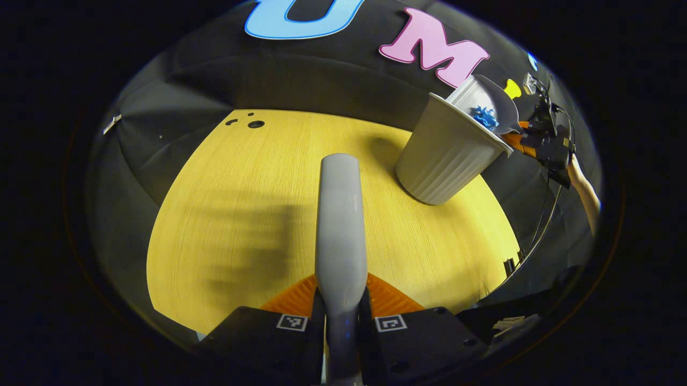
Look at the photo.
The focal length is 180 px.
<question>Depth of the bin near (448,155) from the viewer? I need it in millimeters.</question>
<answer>274 mm</answer>
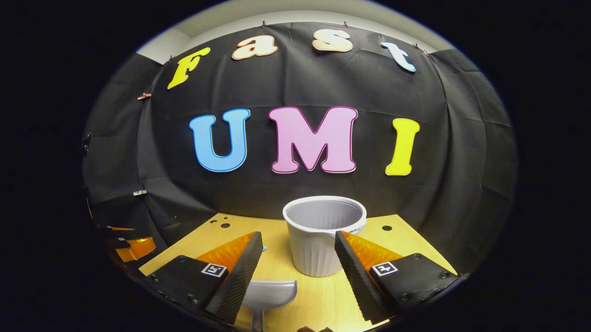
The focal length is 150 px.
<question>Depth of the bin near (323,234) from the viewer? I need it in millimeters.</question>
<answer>272 mm</answer>
